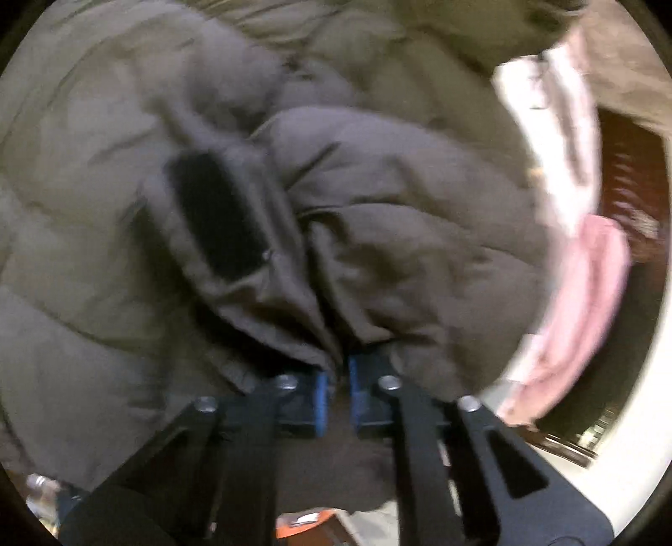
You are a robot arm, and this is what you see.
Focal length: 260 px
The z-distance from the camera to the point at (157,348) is 9.8 cm.
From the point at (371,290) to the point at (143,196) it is 10.3 cm.
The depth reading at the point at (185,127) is 8.7 cm.
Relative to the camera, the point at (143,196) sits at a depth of 8.2 cm.
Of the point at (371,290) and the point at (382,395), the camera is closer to the point at (382,395).
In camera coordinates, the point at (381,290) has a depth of 10.5 cm.
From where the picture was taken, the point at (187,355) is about 10.6 cm away.
